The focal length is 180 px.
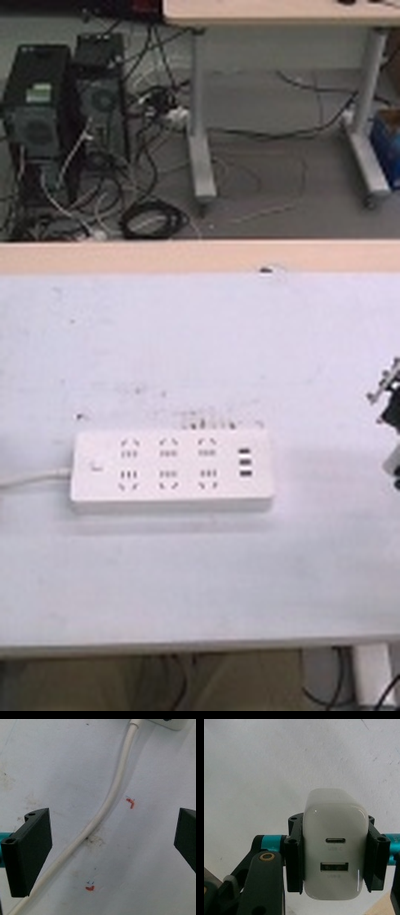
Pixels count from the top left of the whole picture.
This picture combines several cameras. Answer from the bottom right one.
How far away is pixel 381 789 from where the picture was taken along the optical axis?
0.666 ft

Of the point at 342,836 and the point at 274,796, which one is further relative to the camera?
the point at 274,796

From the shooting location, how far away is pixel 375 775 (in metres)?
0.200

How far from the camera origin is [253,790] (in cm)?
19.1

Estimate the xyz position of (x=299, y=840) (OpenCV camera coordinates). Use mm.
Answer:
(-1, 11, 80)

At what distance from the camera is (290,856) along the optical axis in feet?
0.260

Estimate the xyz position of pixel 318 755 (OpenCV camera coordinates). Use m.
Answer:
(0.018, -0.067, 0.191)

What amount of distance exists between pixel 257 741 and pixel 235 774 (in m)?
0.041

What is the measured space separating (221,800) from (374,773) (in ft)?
0.563

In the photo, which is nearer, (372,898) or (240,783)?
(240,783)

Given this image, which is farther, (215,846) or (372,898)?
(372,898)

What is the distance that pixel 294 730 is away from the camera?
186mm

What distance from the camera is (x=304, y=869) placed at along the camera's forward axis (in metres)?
0.091

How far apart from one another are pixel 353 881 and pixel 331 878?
1.1cm

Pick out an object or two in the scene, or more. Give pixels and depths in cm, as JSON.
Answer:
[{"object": "white USB charger", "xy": [335, 849], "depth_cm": 8.5}]

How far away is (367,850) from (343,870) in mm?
16

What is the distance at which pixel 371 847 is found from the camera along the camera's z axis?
0.267 ft

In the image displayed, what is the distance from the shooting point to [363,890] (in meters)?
0.221
